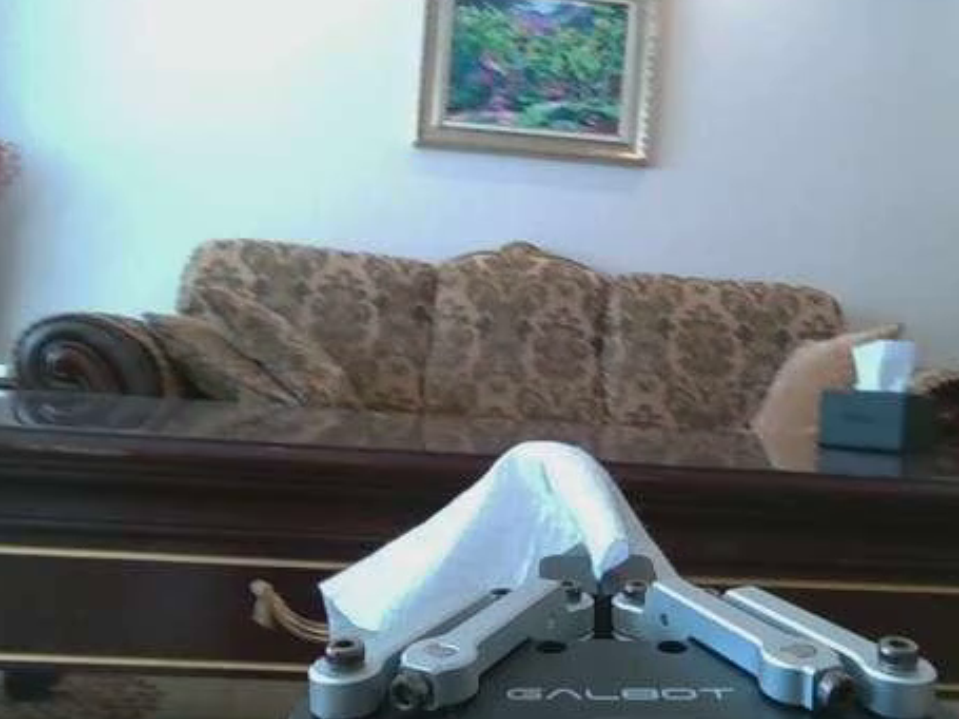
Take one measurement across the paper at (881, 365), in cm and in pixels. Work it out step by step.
Physical size ~ 7.7 cm
Edge pixels: (856, 365), (913, 365)
Size in pixels = 913 - 856 = 57 px
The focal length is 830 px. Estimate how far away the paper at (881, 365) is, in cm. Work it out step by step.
Distance = focal length * physical size / size in pixels = 830 * 7.7 / 57 = 112.1 cm
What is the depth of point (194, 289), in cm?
238.8
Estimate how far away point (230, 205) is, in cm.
270.3
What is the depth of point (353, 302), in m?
2.425
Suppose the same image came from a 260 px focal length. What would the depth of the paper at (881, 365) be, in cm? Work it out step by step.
Distance = focal length * physical size / size in pixels = 260 * 7.7 / 57 = 35.1 cm
